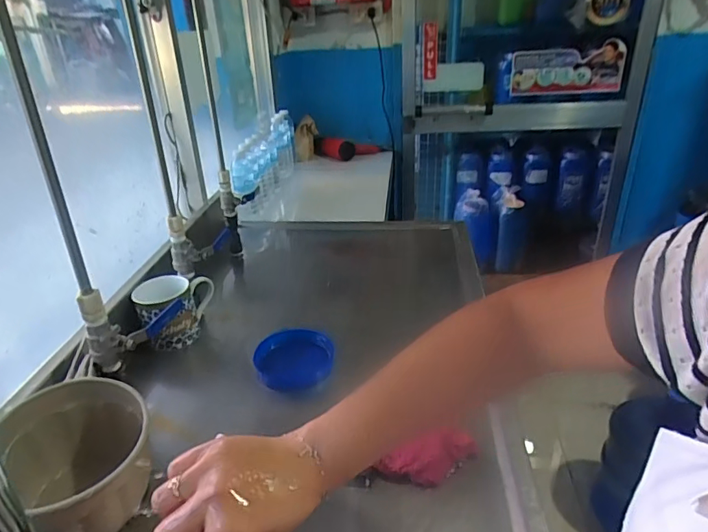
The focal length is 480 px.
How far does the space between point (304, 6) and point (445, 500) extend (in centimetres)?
178.0

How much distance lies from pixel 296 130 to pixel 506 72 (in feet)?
4.757

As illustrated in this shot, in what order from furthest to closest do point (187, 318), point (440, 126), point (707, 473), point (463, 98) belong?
1. point (463, 98)
2. point (440, 126)
3. point (187, 318)
4. point (707, 473)

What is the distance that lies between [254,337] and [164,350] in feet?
0.869

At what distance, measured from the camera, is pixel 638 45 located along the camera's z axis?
1.774m

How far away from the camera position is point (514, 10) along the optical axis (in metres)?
2.275

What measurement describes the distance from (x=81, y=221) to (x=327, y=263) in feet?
1.680

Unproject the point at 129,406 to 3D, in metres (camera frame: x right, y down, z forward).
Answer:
(-0.271, 0.169, 0.581)

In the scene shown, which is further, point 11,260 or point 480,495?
point 11,260

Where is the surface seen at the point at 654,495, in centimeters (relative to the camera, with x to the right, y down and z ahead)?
(17.4, 13.3, 28.0)

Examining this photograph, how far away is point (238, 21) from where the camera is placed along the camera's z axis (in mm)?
1506

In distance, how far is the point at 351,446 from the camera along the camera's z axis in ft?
1.233

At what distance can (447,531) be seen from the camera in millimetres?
525

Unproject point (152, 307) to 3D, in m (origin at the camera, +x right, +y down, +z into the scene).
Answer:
(-0.317, 0.065, 0.758)

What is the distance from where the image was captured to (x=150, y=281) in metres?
0.806

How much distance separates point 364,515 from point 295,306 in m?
0.626

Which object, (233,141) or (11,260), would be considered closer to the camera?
(11,260)

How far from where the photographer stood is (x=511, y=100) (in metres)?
1.970

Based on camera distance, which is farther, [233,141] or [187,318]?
[233,141]

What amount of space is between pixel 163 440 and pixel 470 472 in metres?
0.388

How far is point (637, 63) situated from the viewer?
6.032 feet

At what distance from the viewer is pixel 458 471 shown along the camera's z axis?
576mm

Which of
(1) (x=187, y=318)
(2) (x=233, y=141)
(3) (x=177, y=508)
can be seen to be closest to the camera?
(3) (x=177, y=508)
